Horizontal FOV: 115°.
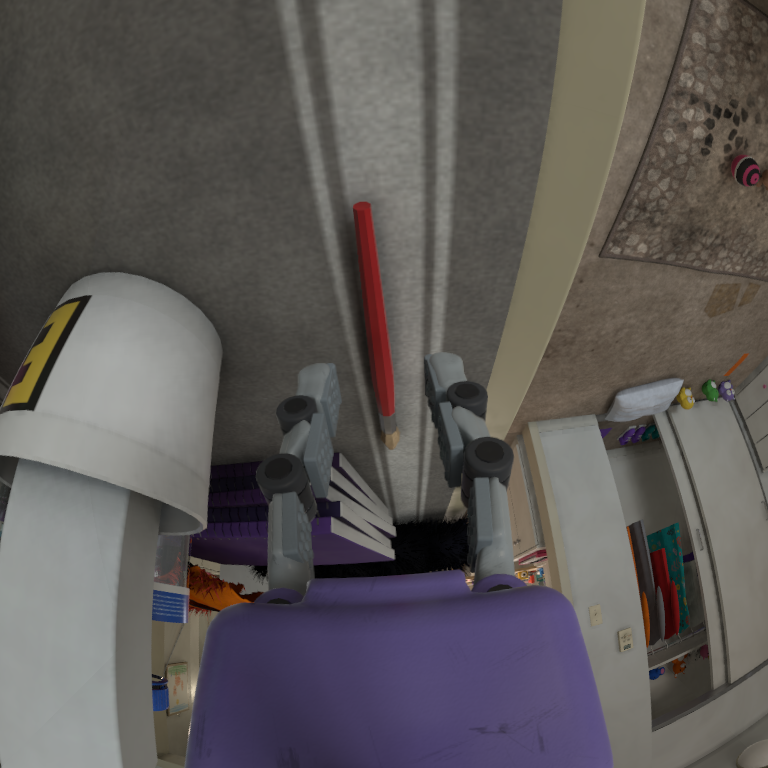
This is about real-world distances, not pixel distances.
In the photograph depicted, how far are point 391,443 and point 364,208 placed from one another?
17.1cm

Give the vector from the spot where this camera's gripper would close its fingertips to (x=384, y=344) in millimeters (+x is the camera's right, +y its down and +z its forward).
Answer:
(1, -23, 40)

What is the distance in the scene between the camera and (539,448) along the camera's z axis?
210.6 cm

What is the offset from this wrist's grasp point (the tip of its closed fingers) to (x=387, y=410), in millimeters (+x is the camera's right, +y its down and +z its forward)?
(3, 10, 89)

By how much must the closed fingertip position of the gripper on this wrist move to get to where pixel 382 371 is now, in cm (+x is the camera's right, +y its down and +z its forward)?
(0.0, -1.2, 5.5)

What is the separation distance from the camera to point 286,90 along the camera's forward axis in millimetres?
84

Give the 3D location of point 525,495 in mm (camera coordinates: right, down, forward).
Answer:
(860, 678, 2158)

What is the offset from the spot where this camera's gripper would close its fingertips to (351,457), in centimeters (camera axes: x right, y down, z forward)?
(-2.5, 5.3, 17.2)

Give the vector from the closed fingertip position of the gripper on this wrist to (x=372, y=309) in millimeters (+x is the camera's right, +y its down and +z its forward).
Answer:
(-4, -35, 21)

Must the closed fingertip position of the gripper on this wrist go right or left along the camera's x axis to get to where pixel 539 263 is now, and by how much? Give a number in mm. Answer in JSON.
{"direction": "right", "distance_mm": 66}

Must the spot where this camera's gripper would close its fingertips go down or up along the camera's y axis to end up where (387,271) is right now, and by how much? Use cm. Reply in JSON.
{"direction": "up", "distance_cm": 5.0}

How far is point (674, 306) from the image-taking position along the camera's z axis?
1.358 meters

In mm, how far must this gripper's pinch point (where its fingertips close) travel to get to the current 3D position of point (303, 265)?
60

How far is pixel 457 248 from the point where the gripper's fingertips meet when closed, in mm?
64

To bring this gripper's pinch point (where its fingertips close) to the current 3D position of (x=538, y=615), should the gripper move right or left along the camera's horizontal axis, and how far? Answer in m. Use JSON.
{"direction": "right", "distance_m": 0.024}

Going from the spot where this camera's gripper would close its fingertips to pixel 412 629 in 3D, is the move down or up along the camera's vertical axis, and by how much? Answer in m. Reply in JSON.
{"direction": "down", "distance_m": 0.030}

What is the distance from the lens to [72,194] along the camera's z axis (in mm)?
95

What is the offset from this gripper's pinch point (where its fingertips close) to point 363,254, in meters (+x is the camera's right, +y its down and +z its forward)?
(-0.007, -0.051, -0.002)
